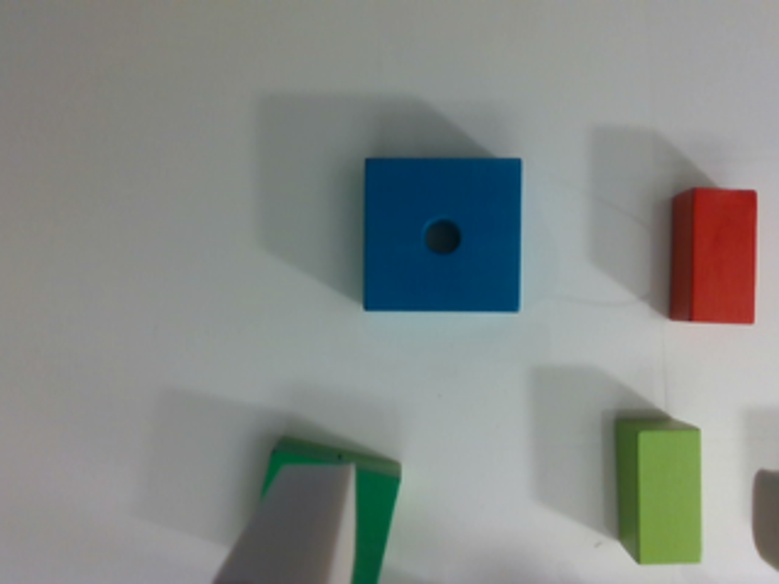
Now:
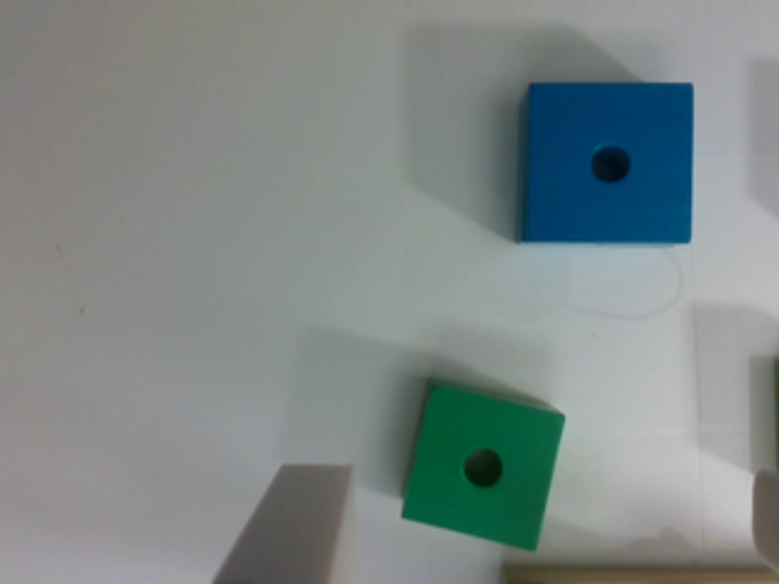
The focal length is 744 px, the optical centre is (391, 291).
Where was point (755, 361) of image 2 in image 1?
[597, 420]
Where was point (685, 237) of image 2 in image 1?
[513, 306]
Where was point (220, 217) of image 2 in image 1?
[76, 281]
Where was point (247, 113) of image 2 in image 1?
[103, 179]
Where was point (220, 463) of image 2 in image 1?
[77, 520]
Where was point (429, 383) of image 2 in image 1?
[279, 442]
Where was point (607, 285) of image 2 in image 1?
[452, 347]
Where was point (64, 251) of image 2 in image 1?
out of view
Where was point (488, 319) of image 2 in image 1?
[337, 380]
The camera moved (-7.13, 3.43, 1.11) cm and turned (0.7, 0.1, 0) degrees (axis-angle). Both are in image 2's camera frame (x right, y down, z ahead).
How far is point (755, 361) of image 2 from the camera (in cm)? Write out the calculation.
In image 1: (597, 420)
Lens distortion: small
With the camera's turn undone = (597, 420) rotated by (-0.7, -0.1, 0) degrees = (596, 429)
Shift in x = 596 - 755 = -159 px
Pixels from centre = 596 - 391 = 205 px
Depth = (focal length * move right - pixels from centre * move ahead) / shift = (744 * (-7.13) - 205 * 1.11) / (-159) = (-5304.72 - 227.55) / (-159) = -5532.27 / (-159) = 34.8 cm
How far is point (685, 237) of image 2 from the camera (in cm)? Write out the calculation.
In image 1: (513, 306)
Lens distortion: small
With the camera's turn undone = (513, 306) rotated by (-0.7, -0.1, 0) degrees = (512, 315)
Shift in x = 512 - 685 = -173 px
Pixels from centre = 512 - 391 = 121 px
Depth = (focal length * move right - pixels from centre * move ahead) / shift = (744 * (-7.13) - 121 * 1.11) / (-173) = (-5304.72 - 134.31) / (-173) = -5439.03 / (-173) = 31.4 cm
